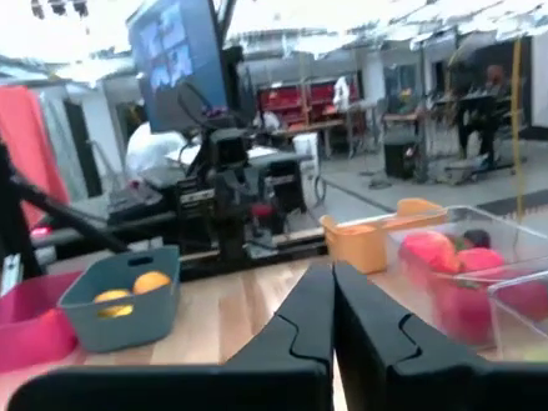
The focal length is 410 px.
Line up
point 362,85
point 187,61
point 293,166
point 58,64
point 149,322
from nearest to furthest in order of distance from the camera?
point 149,322 → point 293,166 → point 187,61 → point 58,64 → point 362,85

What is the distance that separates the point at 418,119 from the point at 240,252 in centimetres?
531.2

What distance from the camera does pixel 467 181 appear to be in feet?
16.065

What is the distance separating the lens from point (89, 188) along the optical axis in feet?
13.559

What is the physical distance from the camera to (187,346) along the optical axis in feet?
1.758

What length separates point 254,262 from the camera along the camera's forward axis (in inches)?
30.79

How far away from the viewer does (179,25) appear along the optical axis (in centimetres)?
126.0

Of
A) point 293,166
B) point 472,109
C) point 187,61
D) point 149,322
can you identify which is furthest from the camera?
point 472,109

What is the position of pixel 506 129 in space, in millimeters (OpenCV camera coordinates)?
(3222, -1057, 5448)

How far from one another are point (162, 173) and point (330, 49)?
4.892 meters

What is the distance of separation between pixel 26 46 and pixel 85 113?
2.943ft

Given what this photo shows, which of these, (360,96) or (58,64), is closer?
(58,64)

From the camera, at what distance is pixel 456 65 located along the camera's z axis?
5.341 m

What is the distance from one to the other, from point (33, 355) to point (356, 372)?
60.0 cm

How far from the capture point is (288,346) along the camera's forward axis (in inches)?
2.42

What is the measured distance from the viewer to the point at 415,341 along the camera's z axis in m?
0.062

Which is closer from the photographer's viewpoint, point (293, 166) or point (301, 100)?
point (293, 166)

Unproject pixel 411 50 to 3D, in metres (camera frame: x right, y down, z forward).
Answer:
(1.928, -2.171, 5.594)

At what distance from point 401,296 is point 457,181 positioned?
16.025 ft

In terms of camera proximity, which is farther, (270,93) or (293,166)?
(270,93)

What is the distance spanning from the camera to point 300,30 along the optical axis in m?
5.495

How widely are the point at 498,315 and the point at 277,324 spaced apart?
13.42 inches

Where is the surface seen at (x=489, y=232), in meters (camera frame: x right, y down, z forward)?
(0.311, 0.040, 0.566)
